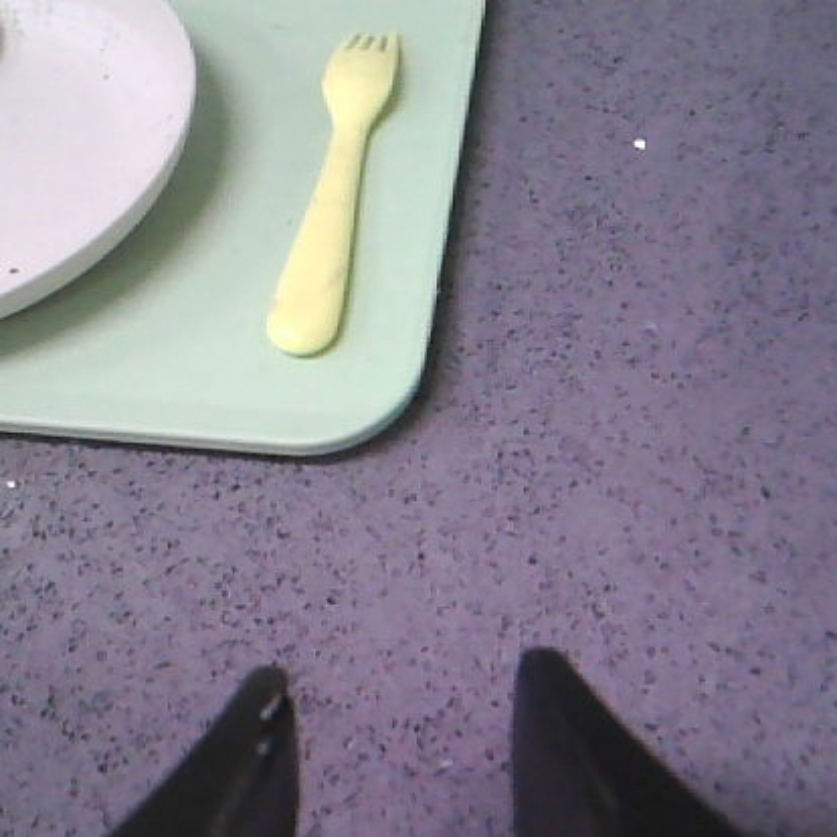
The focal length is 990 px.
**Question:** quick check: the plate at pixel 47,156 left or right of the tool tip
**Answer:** For the plate at pixel 47,156, it's left.

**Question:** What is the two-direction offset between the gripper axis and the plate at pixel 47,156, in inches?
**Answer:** Move the gripper 5.2in to the left and 1.8in up.

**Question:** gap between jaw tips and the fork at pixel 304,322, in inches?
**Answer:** 8.3in in a straight line.

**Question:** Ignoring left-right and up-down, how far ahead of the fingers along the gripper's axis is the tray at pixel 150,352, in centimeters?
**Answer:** The tray at pixel 150,352: 21.0cm.

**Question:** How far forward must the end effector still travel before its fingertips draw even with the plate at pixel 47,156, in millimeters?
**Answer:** 282mm along the approach axis.

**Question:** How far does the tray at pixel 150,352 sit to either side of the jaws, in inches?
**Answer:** Just about 3.3in to the left.

